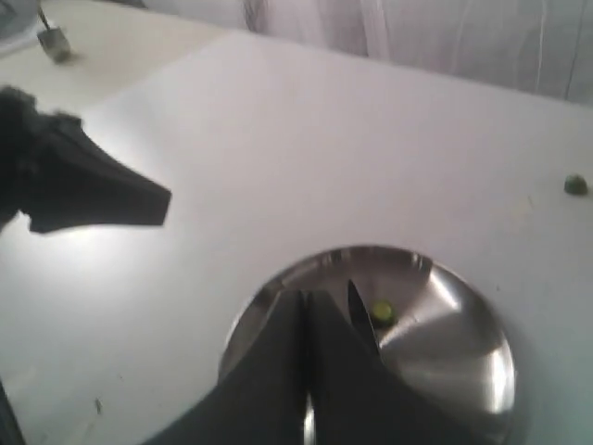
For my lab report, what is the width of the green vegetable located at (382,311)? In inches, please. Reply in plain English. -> Measured across, the green vegetable located at (382,311) comes to 0.9 in.
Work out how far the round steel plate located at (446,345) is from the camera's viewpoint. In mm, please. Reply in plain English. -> The z-distance from the camera to the round steel plate located at (446,345) is 417 mm.
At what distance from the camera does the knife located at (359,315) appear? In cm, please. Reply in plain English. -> The knife located at (359,315) appears at a camera distance of 44.3 cm.
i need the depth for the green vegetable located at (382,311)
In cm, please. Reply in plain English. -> From the viewpoint of this photo, the green vegetable located at (382,311) is 45.2 cm away.
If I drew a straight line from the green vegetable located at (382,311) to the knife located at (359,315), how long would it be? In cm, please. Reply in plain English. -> The vector from the green vegetable located at (382,311) to the knife located at (359,315) has a length of 2.6 cm.
